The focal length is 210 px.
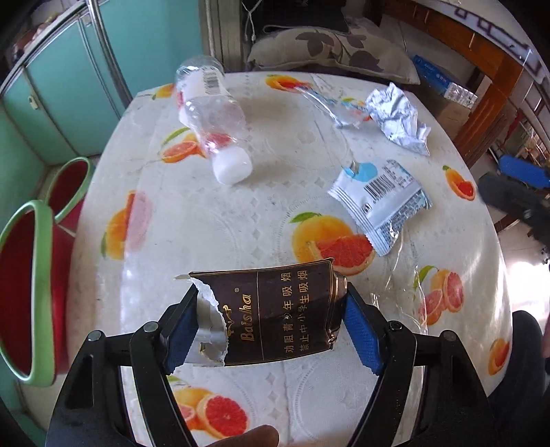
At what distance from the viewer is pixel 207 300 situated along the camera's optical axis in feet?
0.310

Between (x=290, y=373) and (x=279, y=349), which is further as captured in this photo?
(x=290, y=373)

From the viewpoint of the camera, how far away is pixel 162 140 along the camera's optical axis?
0.692 feet

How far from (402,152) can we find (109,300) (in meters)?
0.354

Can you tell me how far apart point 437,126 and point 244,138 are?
0.346 metres

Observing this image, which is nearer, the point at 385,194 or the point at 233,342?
the point at 233,342

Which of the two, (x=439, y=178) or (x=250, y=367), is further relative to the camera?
(x=439, y=178)

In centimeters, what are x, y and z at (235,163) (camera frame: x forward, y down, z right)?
(16.6, -5.1, -2.9)

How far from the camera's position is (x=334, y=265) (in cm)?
15.8

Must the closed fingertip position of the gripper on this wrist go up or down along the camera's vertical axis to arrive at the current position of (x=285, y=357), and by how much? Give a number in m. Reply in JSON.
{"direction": "down", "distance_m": 0.030}

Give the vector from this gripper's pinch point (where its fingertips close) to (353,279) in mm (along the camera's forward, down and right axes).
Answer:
(24, 7, 65)

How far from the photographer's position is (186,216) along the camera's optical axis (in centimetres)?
17.2

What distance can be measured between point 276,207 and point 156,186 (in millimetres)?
119

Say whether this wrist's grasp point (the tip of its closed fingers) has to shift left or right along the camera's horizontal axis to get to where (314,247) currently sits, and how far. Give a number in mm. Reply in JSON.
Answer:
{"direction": "right", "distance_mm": 34}

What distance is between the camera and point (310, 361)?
128 millimetres

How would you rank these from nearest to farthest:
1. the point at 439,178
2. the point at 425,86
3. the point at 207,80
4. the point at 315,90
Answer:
the point at 207,80 → the point at 439,178 → the point at 315,90 → the point at 425,86

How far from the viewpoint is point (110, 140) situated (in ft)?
0.708

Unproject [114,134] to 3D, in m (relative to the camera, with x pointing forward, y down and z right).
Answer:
(0.220, -0.131, -0.224)

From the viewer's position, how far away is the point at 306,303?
0.092m

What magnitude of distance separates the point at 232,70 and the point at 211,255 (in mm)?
361

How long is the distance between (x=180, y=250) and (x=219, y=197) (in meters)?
0.057

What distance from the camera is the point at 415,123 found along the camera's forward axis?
7.24 inches

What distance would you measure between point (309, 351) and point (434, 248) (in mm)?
170

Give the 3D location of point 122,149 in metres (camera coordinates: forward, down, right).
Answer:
(0.207, -0.098, -0.189)

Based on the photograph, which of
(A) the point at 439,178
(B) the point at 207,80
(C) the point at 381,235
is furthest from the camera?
(A) the point at 439,178

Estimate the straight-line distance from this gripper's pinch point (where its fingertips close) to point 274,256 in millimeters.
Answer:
32

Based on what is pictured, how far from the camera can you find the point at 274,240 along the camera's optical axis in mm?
166
